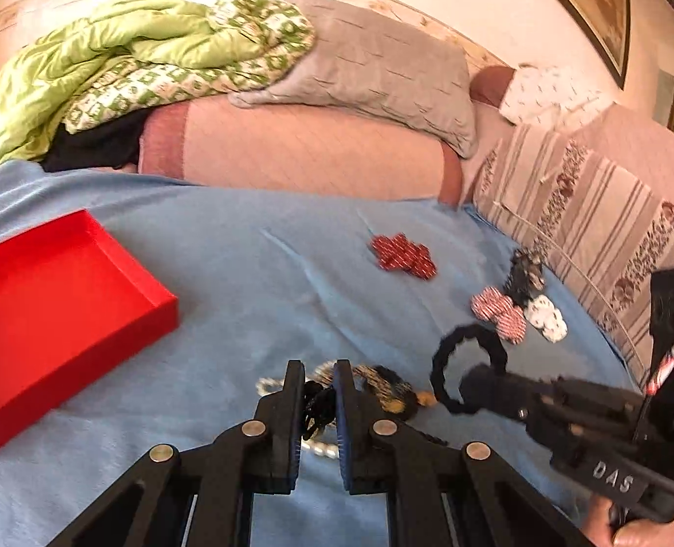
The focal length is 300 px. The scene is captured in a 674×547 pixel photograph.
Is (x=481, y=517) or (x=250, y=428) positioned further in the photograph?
(x=250, y=428)

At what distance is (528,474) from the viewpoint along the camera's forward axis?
187mm

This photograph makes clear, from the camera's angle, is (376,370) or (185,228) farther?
(185,228)

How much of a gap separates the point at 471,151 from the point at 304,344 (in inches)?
30.96

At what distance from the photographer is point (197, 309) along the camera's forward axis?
0.877 ft

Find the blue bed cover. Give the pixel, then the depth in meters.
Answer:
(234,278), 0.320 meters

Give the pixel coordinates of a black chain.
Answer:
(317, 410)

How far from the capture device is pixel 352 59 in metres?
0.562

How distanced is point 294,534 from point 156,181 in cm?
57.3

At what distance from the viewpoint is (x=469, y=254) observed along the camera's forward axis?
0.545 meters

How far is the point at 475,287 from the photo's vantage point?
1.477 ft

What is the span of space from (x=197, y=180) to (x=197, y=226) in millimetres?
205

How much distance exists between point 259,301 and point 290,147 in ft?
1.317

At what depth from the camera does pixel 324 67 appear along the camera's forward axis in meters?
0.530

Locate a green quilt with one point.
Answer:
(126, 57)

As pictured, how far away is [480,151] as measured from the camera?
0.764 meters

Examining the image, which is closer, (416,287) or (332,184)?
(416,287)

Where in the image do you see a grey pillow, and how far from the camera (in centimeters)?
[371,82], 58.9 centimeters

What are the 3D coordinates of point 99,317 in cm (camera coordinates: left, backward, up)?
(21.8, -21.2, -3.7)

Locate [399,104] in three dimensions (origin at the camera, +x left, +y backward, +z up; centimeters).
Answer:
(-15.4, -63.3, 40.8)

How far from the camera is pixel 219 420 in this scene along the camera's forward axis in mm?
183

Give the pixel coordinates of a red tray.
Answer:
(42,317)
